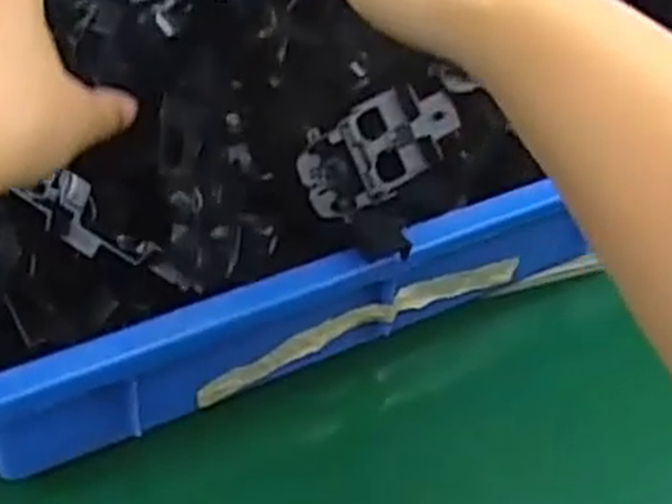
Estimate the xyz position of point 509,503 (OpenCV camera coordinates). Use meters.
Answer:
(0.112, 0.162, 0.641)

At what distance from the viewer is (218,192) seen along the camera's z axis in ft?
1.483

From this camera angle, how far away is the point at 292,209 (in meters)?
0.481

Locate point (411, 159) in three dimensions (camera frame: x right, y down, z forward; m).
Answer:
(0.037, -0.046, 0.488)

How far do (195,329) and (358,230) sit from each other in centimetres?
8.7

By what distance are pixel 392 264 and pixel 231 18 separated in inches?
5.13

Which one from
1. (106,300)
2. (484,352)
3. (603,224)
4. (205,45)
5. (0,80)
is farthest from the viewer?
(484,352)

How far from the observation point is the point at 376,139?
48.2 centimetres

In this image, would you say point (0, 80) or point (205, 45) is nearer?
point (0, 80)

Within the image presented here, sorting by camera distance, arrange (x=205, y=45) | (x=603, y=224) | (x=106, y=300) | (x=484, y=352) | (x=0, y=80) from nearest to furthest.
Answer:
(x=603, y=224), (x=0, y=80), (x=205, y=45), (x=106, y=300), (x=484, y=352)

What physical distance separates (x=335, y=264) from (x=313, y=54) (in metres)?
0.122

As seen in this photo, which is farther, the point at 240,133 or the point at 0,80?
the point at 240,133

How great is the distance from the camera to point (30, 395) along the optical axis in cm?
39.9

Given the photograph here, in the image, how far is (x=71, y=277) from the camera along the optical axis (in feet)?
1.512

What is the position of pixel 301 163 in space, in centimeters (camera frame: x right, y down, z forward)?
(-1.5, -4.0, 44.2)

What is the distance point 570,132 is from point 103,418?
25.0cm

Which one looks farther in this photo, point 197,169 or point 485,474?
point 485,474

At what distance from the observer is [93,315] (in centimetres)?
47.2

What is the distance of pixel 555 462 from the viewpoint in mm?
619

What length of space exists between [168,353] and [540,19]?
0.714 ft

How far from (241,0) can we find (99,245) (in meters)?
0.126

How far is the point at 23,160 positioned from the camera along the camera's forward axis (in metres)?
0.334

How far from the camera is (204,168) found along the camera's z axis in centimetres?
44.8
